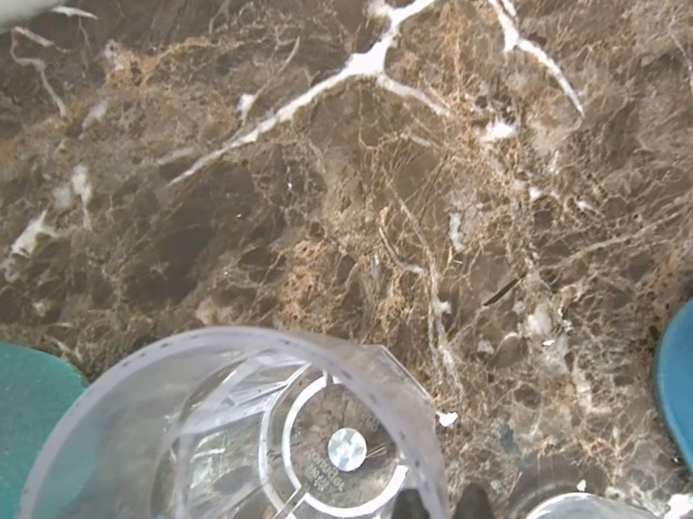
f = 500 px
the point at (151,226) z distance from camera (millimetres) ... 232
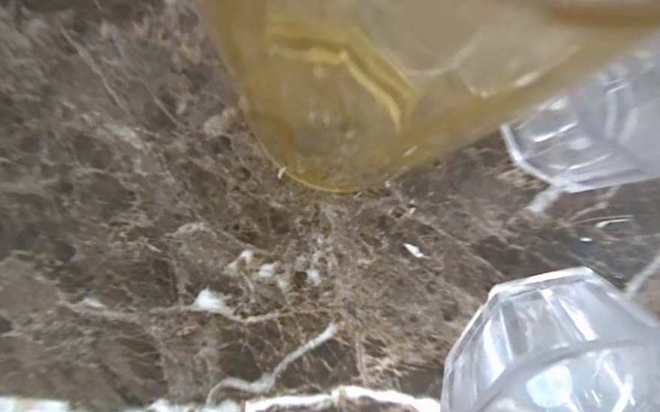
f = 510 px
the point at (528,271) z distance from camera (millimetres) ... 185
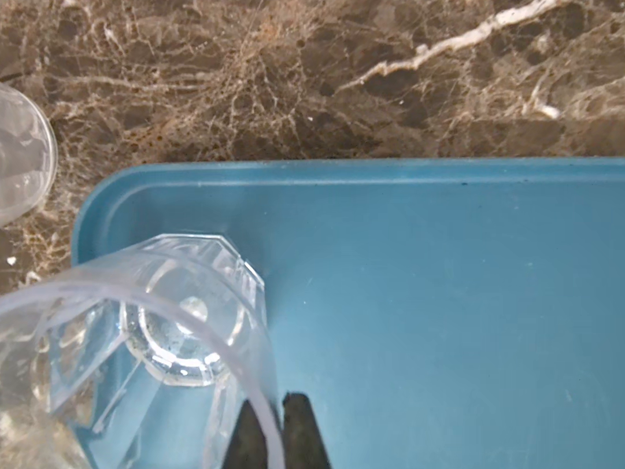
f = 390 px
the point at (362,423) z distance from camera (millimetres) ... 188
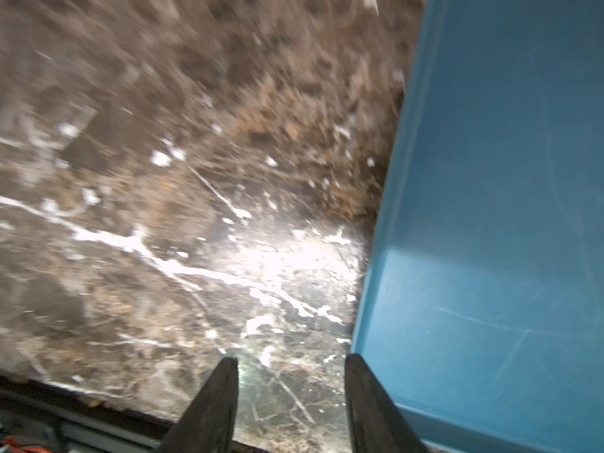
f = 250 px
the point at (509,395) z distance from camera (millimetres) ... 151
